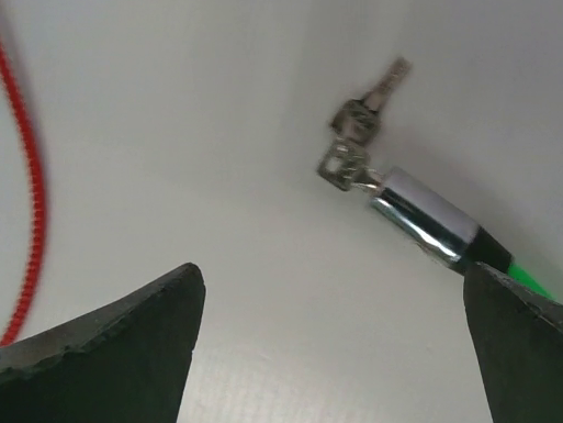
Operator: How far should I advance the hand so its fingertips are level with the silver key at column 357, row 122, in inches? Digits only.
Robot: 2.8
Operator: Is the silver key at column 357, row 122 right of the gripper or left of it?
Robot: right
